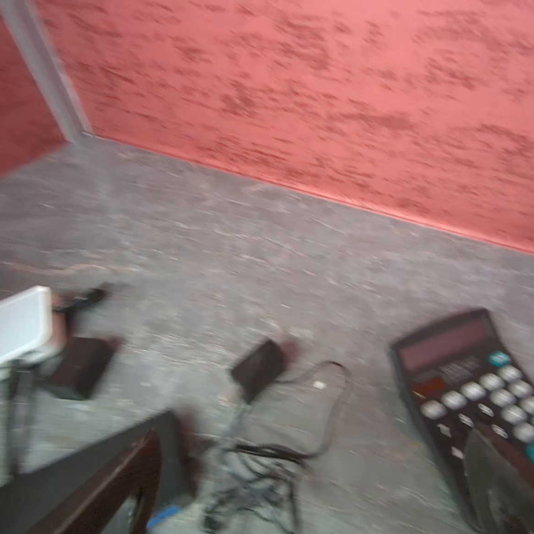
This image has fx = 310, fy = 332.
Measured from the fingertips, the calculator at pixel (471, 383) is 24.4 cm away.
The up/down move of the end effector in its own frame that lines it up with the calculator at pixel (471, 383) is 12.7 cm down.
